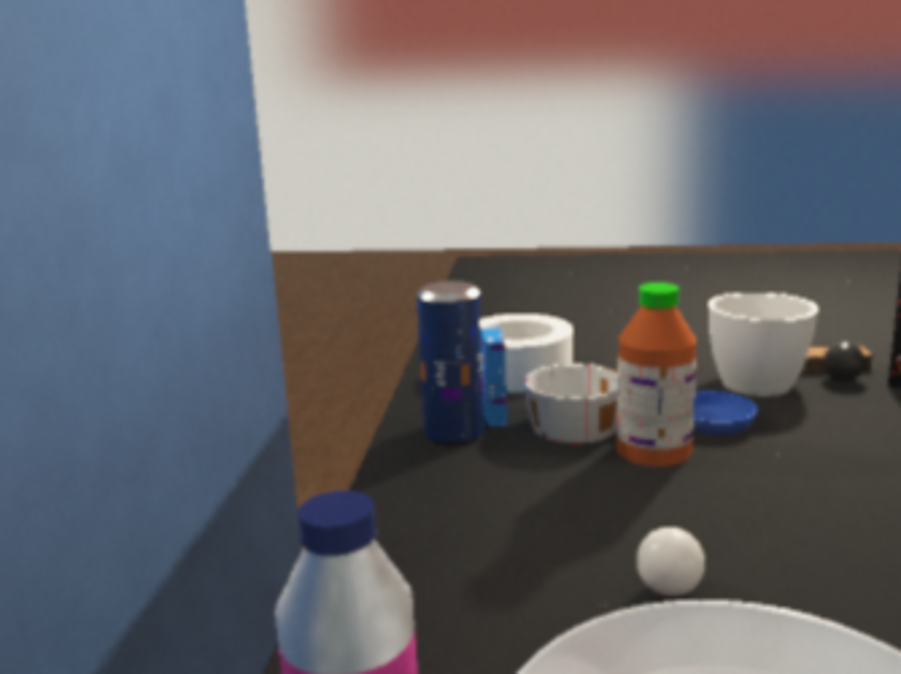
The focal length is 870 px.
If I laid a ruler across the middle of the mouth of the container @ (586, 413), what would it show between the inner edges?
8.3 cm
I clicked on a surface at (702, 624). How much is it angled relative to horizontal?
42°
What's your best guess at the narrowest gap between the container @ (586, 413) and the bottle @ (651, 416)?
0.8 cm
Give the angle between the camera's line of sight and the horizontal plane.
17°
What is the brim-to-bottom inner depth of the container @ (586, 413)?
4.0 cm
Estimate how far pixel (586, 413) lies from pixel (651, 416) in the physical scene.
6.4 cm
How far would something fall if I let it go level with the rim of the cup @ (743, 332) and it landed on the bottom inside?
7.8 cm
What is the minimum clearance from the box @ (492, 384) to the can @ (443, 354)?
0.8 cm
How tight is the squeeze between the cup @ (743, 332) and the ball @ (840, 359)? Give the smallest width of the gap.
2.4 cm
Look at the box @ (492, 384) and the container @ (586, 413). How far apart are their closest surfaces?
1.7 cm
